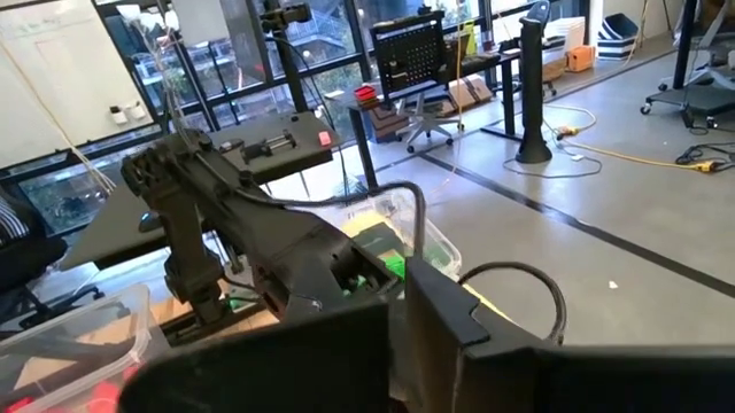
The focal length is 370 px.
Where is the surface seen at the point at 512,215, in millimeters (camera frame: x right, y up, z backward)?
(849, -53, -2294)

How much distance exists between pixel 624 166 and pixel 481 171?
934 mm

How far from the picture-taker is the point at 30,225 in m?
2.15

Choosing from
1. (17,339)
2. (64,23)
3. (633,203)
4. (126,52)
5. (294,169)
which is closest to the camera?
(17,339)

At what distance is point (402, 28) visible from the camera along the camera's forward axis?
211.4 cm

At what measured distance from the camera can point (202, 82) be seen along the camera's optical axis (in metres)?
3.21

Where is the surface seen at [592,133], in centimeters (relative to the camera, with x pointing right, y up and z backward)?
(175.9, 59.2, -300.1)

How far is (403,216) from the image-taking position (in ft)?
2.25

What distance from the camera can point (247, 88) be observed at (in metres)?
3.35

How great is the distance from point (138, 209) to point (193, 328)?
0.63 m

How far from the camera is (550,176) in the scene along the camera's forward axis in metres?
2.60

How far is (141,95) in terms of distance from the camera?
2650 millimetres

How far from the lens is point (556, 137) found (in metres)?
3.05

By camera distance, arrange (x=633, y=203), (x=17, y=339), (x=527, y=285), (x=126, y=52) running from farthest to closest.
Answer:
(x=126, y=52)
(x=633, y=203)
(x=527, y=285)
(x=17, y=339)

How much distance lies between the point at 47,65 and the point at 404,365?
10.471ft

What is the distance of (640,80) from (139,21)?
4.53 m

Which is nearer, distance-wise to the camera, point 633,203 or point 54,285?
point 633,203

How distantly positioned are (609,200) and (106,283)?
324.5 centimetres

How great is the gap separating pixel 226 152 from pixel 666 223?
2.13 metres

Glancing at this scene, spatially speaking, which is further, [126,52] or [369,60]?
[369,60]

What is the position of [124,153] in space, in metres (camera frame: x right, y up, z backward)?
(-1.842, 0.393, -2.717)

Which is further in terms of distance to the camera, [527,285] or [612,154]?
[612,154]

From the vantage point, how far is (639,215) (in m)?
2.02
